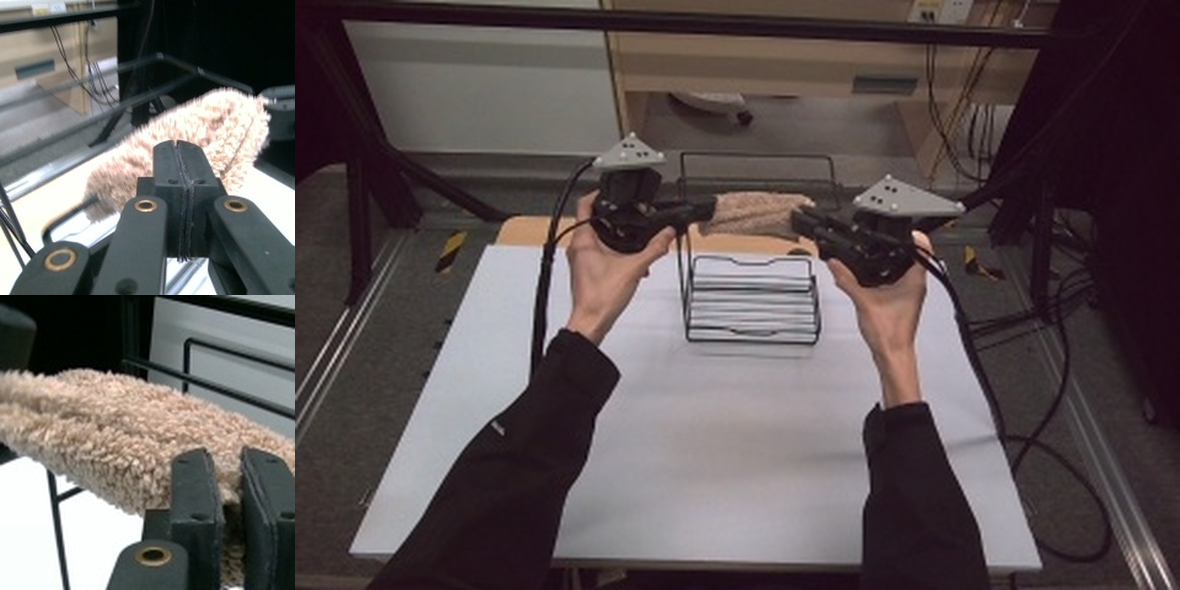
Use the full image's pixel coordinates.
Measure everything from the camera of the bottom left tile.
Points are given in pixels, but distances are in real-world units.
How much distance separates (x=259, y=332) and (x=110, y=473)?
146.0cm

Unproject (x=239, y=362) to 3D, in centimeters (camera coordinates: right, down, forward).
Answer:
(33.9, -29.1, 159.4)

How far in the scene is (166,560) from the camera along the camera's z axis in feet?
0.217

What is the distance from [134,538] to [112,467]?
0.378 metres

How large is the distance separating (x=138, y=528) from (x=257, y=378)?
3.831ft

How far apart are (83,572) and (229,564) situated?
38.4 centimetres

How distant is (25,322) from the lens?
6.13 inches

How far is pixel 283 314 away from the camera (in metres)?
1.069

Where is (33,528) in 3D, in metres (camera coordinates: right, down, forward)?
(-0.131, 0.100, 0.521)

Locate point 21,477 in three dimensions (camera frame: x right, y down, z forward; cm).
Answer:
(-17.1, 4.9, 61.5)

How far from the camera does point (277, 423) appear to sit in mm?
1566

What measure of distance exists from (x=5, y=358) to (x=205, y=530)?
107 mm

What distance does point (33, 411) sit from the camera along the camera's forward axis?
0.164 metres

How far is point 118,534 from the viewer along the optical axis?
1.670 feet

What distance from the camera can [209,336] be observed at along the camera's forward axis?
165.3 centimetres

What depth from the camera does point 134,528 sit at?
51.7 centimetres

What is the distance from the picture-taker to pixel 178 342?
5.842 feet
